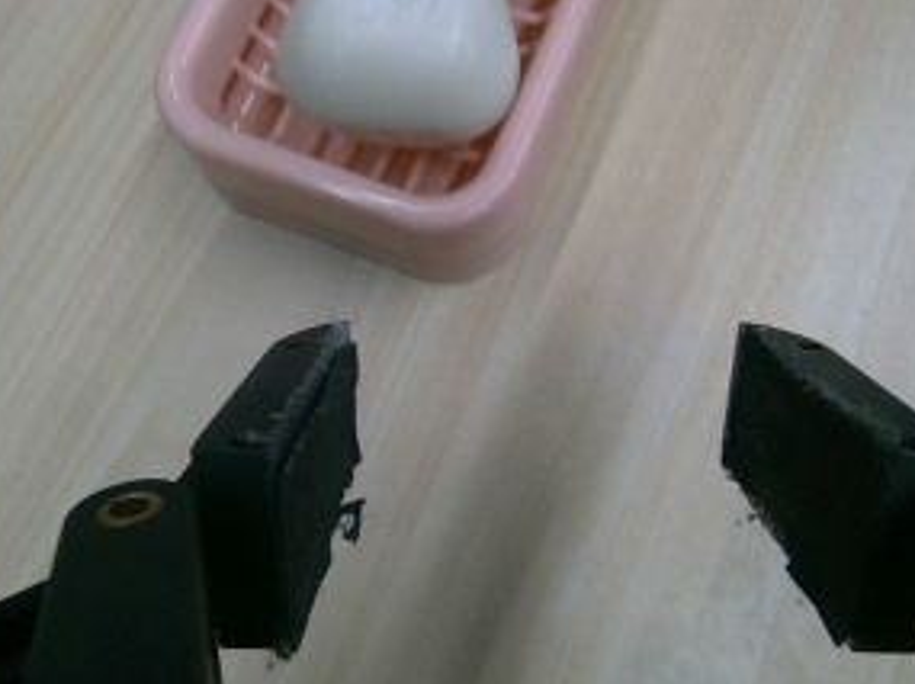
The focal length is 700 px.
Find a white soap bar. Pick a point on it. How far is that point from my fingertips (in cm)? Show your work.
Where the fingertips would meet: pixel (541, 377), depth ≈ 11.4 cm
White soap bar: pixel (399, 49), depth ≈ 13.5 cm
Ahead = object depth − fingertip depth = 13.5 − 11.4 = 2.1 cm
Right of the fingertips ≈ -2.6 cm
Down from the fingertips ≈ -6.2 cm
Total distance = √(ahead² + right² + down²) = √(2.1² + (-2.6)² + (-6.2)²) = 7.0 cm
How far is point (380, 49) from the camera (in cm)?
13.5
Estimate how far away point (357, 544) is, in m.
0.160
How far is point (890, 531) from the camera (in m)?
0.071
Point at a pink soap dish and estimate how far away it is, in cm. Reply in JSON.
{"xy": [428, 210], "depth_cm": 14.1}
